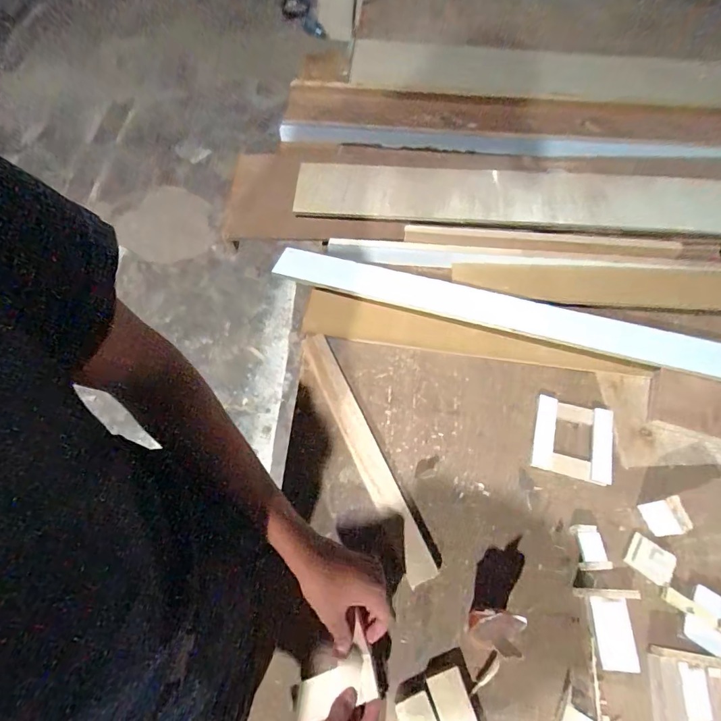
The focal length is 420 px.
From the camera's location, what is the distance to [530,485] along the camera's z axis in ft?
2.024

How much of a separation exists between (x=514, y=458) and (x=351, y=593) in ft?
1.036

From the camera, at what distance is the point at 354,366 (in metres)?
0.716

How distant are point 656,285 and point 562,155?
350mm

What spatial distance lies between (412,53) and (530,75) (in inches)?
11.84

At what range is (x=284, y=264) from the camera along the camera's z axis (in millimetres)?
776

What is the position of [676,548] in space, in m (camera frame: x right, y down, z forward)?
(0.436, 0.259, 0.579)

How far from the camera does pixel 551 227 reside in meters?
0.762

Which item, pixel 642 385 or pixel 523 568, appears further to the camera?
pixel 642 385

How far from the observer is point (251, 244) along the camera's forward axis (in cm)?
169.0

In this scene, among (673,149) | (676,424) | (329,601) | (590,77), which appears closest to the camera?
(329,601)

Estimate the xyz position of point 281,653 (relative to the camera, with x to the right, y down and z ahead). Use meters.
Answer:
(-0.096, 0.357, 0.512)

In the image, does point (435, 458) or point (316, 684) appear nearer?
point (316, 684)

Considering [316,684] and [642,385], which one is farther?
[642,385]

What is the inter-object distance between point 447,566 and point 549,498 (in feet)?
0.586

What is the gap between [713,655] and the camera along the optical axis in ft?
1.625

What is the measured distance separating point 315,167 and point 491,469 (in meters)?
0.659

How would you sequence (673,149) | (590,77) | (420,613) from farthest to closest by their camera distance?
(590,77) > (673,149) > (420,613)

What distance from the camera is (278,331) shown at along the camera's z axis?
164.0cm

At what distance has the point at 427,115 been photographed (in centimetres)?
95.5

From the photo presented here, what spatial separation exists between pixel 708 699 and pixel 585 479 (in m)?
0.260

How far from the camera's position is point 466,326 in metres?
0.721

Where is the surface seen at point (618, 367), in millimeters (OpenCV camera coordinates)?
(414, 11, 674)
